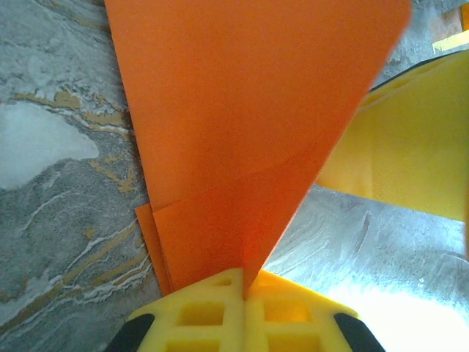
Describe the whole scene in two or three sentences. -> A yellow gripper with slotted fingers is at the bottom of the view, at the lower end of a folded orange sheet. Behind it is a grey marbled surface with white and tan streaks. A yellow sheet-like item lies to the right, and bright light glares off the surface in the lower right.
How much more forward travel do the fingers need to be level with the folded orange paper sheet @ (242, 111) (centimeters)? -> 1.7 cm
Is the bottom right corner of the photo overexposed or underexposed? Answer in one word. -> Overexposed
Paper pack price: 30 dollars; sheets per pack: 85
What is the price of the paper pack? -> 30 dollars
